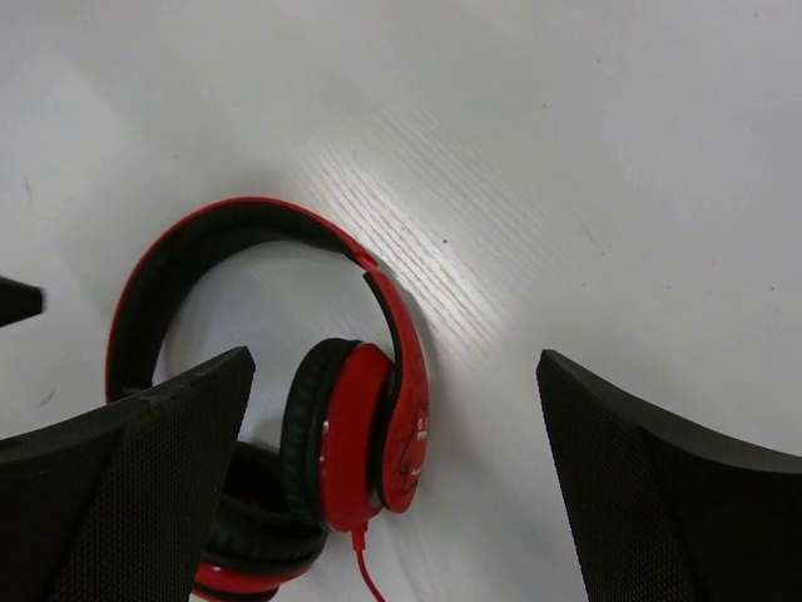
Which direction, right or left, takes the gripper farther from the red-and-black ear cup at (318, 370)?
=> right
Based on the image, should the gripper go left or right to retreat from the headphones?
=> right
